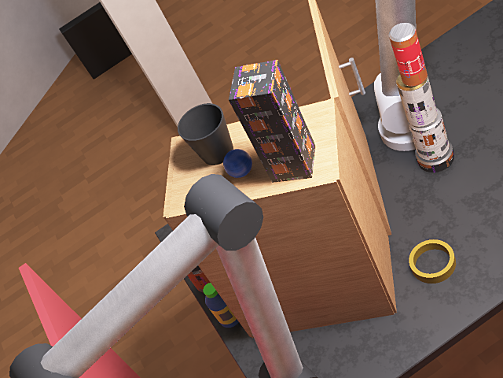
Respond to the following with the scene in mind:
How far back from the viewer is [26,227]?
3.520 m

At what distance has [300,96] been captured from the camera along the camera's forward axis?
3428mm

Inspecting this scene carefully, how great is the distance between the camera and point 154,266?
1224mm

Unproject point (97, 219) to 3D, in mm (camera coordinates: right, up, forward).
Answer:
(-638, -126, 3399)

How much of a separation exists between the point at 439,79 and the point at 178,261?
108.4 cm

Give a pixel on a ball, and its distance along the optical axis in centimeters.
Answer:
(237, 163), 140.9 centimeters

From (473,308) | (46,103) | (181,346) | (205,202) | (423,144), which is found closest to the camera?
(205,202)

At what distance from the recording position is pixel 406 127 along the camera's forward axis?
1894 mm

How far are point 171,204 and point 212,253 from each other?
0.442ft

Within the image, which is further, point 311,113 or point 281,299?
point 281,299

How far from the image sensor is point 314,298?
164.7 cm

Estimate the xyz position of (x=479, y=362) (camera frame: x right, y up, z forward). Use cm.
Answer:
(68.1, -51.9, 245.0)

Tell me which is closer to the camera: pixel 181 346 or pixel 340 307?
pixel 340 307

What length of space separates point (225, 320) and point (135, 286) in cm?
58.8

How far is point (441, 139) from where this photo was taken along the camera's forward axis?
1812 millimetres

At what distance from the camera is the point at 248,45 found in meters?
3.758

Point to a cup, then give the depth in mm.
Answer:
(201, 127), 1498 mm

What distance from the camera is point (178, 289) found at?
302.2cm

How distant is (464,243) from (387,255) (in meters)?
0.163
